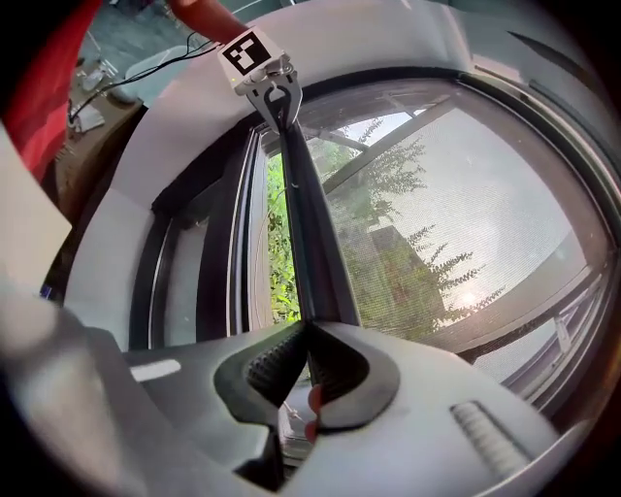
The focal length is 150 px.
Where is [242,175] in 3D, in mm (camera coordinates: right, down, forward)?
(-122, -135, 245)

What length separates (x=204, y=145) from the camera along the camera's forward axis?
0.379m

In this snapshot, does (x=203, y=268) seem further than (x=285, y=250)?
No

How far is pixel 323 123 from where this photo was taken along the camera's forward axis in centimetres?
39.5

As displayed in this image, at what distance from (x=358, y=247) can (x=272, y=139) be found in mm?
458

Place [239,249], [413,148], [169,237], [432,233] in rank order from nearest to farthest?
[239,249] → [432,233] → [413,148] → [169,237]

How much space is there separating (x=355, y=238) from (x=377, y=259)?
10.4cm

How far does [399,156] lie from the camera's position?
16.45 inches

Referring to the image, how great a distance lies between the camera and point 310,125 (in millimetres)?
394

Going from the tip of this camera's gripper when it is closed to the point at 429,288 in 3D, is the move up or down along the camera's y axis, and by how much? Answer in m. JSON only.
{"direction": "down", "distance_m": 0.050}

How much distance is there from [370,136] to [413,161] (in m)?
0.182

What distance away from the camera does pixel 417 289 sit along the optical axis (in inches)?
12.89

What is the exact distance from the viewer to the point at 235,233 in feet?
0.620

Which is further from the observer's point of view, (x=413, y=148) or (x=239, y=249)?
(x=413, y=148)

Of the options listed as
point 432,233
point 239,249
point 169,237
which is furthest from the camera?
point 169,237

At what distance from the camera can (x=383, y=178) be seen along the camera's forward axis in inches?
17.67

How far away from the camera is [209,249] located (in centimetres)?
20.1

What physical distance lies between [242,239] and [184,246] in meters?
0.697

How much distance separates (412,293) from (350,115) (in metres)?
0.566

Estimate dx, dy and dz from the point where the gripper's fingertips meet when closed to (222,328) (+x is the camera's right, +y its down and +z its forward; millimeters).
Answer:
(-88, 37, 34)

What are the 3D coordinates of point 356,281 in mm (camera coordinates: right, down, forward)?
(151, 102, 444)

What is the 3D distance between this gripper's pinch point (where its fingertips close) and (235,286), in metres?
0.092

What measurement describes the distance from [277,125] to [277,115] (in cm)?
3.6

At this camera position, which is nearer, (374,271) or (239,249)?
(239,249)

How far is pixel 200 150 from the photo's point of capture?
39.1cm

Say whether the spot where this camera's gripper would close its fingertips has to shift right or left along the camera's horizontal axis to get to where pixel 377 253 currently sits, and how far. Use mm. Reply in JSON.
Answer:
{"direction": "right", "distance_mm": 216}

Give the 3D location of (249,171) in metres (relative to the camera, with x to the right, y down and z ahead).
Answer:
(-0.116, -0.154, 0.267)
